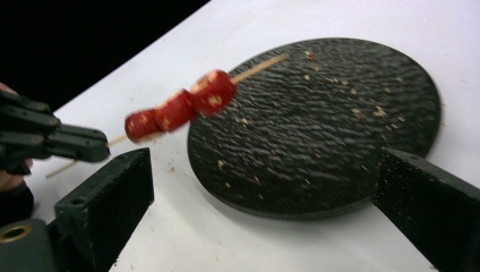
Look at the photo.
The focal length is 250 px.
line length the thin wooden skewer at column 268, row 62 to the black round plate at column 344, row 101 (centimeters) = 10
farther from camera (the black round plate vs the thin wooden skewer at column 268, row 62) = thin wooden skewer
width of the black round plate in scene (centimeters) = 20
